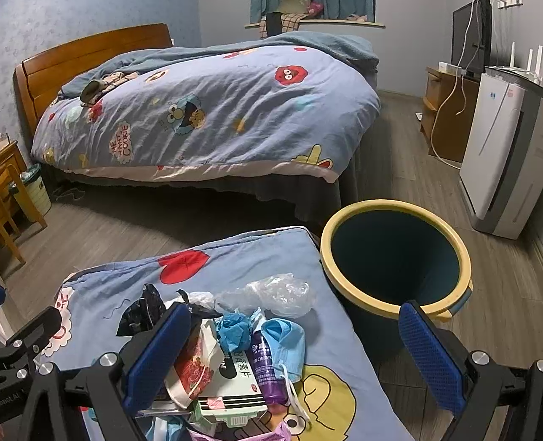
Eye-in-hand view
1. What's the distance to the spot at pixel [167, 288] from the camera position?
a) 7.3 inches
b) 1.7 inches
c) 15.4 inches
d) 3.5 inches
c) 15.4 inches
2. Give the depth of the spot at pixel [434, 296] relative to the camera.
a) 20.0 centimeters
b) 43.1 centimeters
b) 43.1 centimeters
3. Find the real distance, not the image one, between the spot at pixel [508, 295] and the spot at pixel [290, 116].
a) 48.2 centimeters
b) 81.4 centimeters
b) 81.4 centimeters
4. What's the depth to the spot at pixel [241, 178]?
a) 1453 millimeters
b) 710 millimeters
b) 710 millimeters
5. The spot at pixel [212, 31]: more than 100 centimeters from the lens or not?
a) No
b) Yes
b) Yes
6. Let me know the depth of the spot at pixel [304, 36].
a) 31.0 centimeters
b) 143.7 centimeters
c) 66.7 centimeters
c) 66.7 centimeters
